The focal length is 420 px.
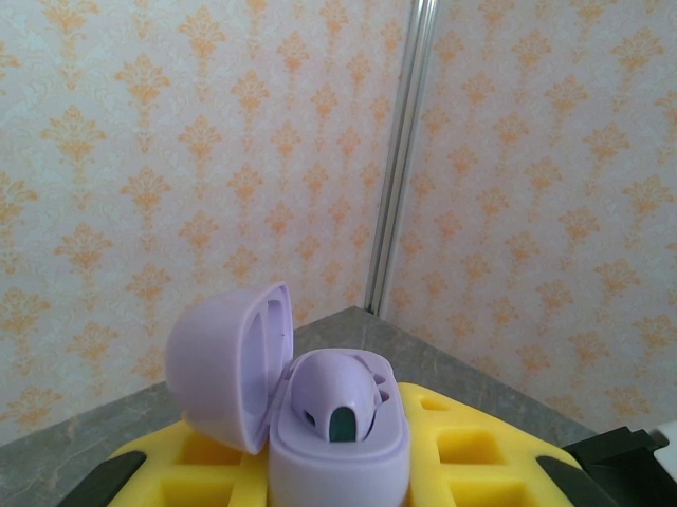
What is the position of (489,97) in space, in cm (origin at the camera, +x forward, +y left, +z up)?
(69.7, -26.3, 26.5)

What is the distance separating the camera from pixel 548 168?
0.654 metres

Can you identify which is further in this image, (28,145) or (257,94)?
(257,94)

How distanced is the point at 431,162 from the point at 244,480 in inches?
31.00

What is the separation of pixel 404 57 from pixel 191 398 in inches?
31.91

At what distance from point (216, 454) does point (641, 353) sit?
728 millimetres

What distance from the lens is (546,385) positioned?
0.711 metres

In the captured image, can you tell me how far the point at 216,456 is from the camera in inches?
2.68

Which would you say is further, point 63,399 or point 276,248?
point 276,248

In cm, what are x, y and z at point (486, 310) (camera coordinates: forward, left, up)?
(76.6, -28.2, -10.3)

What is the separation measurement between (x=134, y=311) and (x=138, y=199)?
0.485 ft

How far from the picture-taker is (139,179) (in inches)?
19.25

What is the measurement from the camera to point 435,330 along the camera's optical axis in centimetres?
84.9

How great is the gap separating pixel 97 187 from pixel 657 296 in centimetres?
74.5

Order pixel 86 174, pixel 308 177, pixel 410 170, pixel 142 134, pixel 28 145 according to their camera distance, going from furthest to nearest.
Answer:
1. pixel 410 170
2. pixel 308 177
3. pixel 142 134
4. pixel 86 174
5. pixel 28 145

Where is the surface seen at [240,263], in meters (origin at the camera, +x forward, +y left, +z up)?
(0.642, 0.143, -0.014)

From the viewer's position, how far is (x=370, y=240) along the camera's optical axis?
34.46 inches

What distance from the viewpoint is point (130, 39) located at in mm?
435

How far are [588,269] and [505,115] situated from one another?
0.281 m

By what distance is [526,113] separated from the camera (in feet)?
2.173

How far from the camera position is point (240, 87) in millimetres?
545

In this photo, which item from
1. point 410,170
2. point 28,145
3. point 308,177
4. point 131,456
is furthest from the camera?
point 410,170

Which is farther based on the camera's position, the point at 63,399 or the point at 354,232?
the point at 354,232
